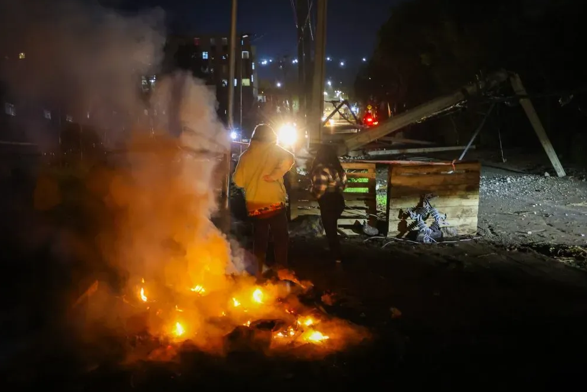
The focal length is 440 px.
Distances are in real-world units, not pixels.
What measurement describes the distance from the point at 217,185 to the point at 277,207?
159 inches

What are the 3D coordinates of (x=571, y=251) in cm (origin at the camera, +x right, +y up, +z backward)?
(453, -91, -723)

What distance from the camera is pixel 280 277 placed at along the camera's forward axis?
5885mm

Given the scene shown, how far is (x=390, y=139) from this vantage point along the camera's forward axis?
22.5 metres

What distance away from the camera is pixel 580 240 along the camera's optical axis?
8148 mm

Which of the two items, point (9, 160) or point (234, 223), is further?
point (9, 160)

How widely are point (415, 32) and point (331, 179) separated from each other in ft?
69.3

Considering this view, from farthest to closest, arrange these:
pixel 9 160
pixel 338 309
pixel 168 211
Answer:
pixel 9 160
pixel 168 211
pixel 338 309

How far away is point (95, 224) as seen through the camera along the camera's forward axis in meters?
8.38

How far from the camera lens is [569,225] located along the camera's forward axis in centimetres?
925

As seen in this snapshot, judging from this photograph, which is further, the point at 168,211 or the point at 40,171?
the point at 40,171

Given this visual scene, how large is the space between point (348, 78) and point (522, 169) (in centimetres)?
5472

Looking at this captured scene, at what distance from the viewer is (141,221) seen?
20.0 ft

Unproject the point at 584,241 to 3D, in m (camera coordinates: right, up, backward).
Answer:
(5.31, -0.82, -8.10)

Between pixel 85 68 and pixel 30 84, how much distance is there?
1.00m

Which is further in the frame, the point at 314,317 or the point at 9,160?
the point at 9,160

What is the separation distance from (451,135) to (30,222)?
2082 cm

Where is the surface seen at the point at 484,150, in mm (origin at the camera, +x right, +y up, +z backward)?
(8473, 2007, -19721)

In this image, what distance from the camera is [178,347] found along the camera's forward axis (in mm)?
4151

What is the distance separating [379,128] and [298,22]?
456 centimetres

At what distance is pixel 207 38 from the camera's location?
16340mm

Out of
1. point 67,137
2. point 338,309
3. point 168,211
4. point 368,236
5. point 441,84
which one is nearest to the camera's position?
point 338,309

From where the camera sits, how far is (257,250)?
5.76 meters
